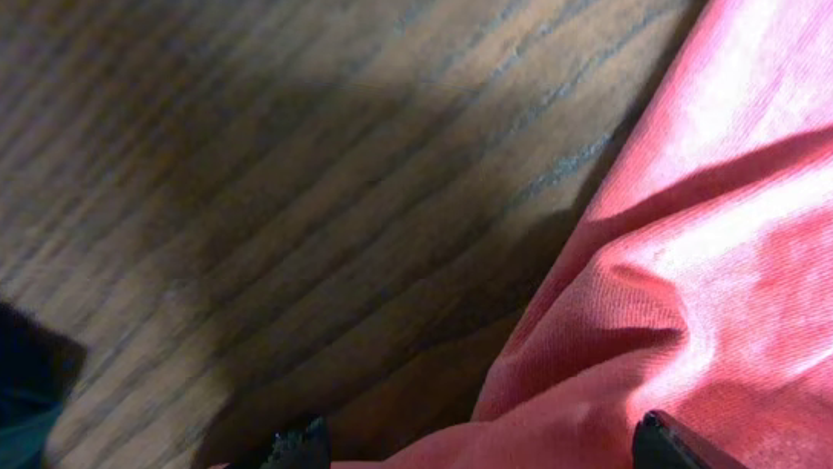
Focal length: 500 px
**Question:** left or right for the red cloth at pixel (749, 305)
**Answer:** Right.

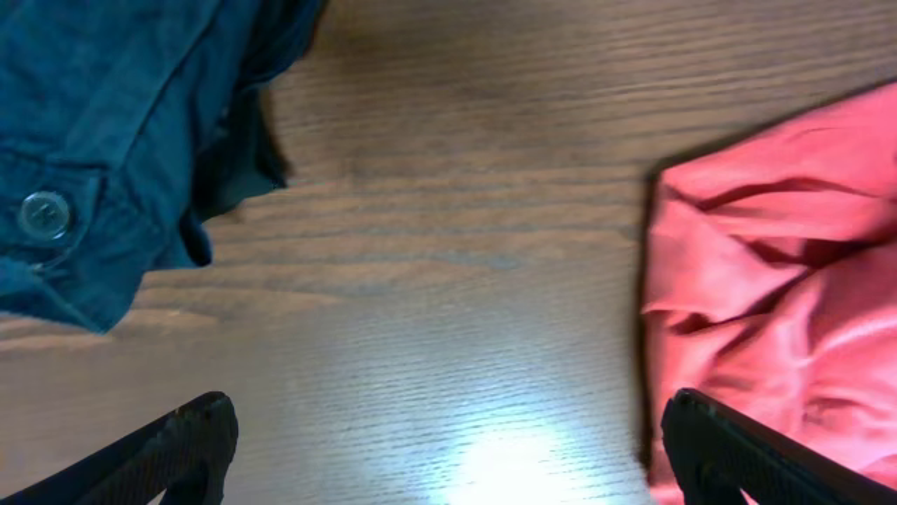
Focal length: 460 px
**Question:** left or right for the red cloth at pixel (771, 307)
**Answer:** Right.

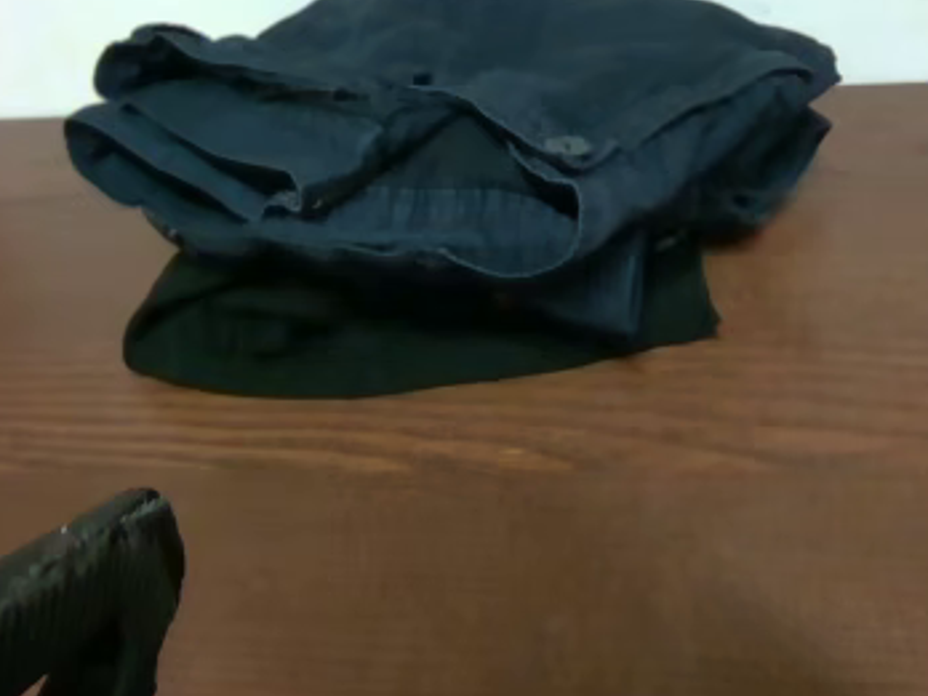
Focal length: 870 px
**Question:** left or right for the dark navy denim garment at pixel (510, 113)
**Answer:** Left.

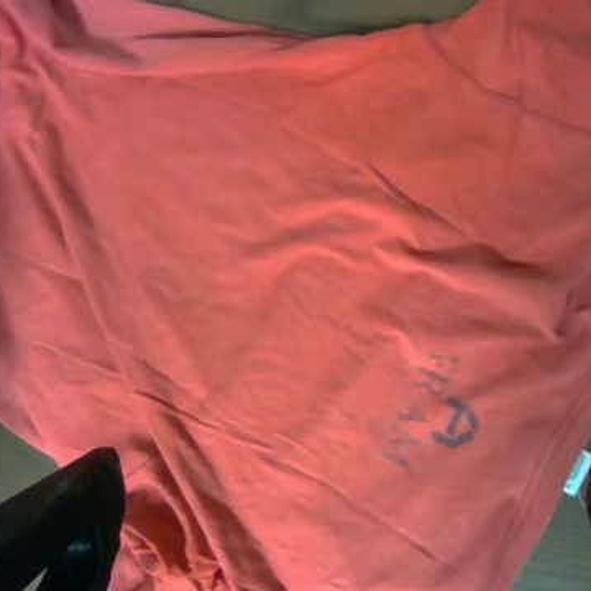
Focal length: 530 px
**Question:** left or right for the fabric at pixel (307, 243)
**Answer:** Left.

